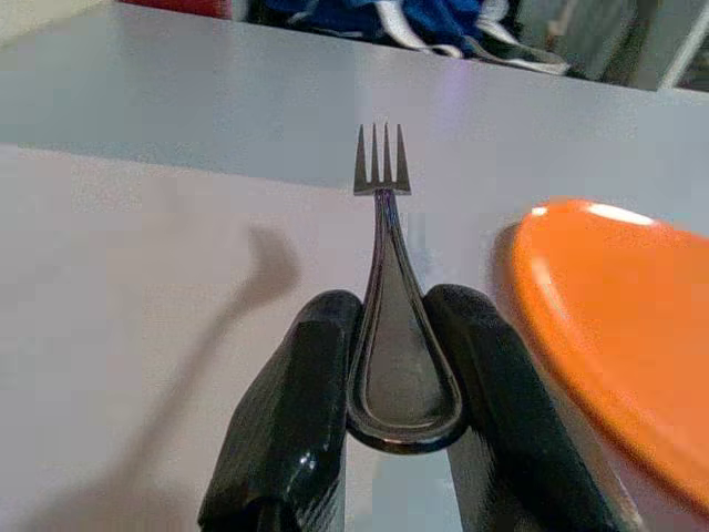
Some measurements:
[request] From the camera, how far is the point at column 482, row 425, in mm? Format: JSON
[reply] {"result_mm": 62}
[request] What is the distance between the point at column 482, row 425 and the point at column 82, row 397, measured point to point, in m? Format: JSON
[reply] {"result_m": 0.158}
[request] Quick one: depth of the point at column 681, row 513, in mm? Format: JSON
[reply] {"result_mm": 165}
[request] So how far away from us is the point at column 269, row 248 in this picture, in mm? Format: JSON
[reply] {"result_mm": 245}
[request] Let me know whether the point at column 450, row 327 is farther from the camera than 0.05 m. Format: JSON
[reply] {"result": true}
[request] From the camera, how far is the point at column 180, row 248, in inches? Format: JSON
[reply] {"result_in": 9.2}
